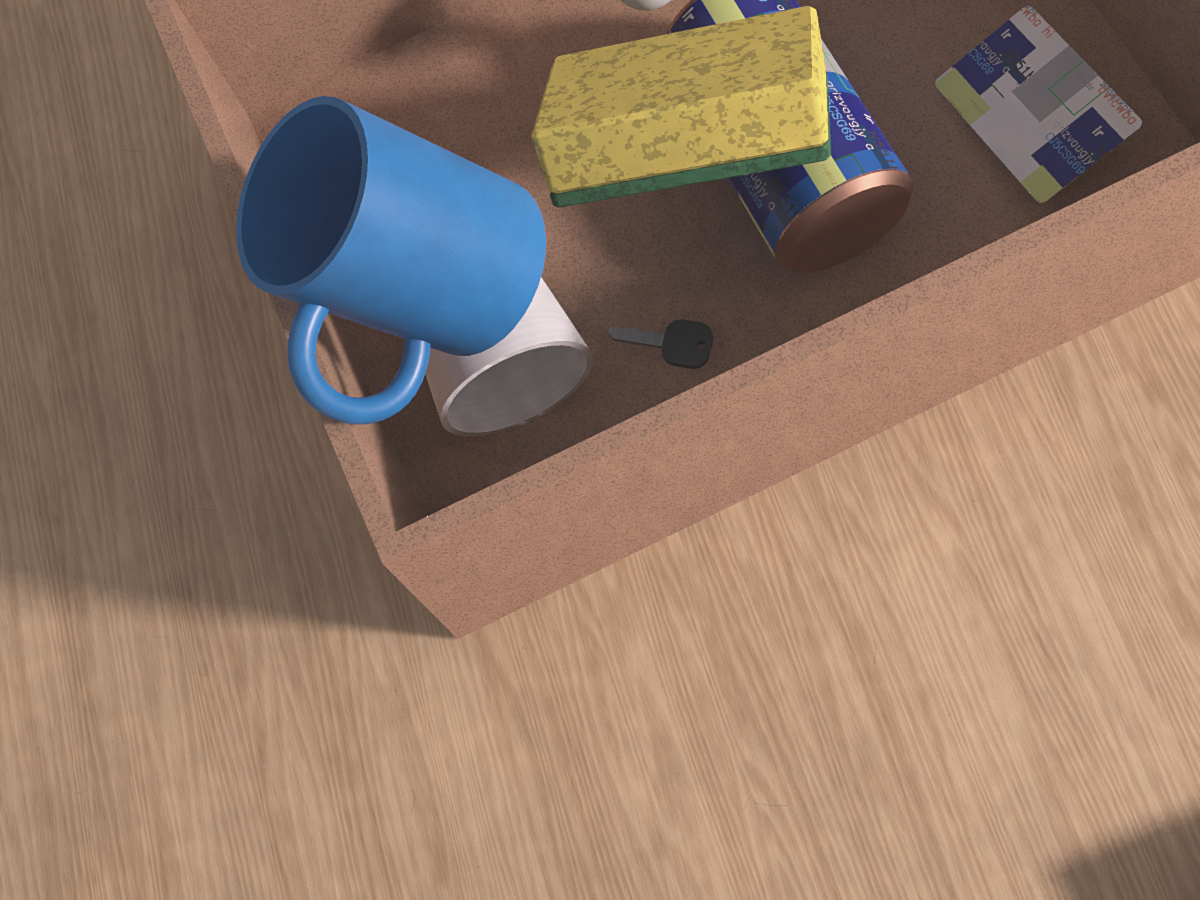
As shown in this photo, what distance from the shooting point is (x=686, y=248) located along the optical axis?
0.67 meters

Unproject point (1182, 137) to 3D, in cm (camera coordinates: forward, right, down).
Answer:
(65.8, 26.2, -14.0)

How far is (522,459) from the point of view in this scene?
64.6 cm

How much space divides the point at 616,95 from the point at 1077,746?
0.31m

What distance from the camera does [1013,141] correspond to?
2.150ft

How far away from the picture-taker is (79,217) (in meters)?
0.72

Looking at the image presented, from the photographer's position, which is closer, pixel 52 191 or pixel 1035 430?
pixel 1035 430

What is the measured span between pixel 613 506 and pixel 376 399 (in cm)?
10.0

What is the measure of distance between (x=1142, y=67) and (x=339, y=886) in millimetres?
506

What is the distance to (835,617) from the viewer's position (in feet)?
1.99

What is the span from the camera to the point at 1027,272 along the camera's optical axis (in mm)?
541

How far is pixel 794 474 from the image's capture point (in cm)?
63.0

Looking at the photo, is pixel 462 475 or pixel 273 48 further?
pixel 273 48

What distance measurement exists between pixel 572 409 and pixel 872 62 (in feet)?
0.72

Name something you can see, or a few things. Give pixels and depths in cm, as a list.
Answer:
- card [1037,104]: 65.4 cm
- key [673,342]: 65.2 cm

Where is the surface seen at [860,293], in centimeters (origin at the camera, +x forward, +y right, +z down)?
(65.2, 11.6, -7.0)

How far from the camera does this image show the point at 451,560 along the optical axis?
540 millimetres

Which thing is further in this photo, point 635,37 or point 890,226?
point 635,37
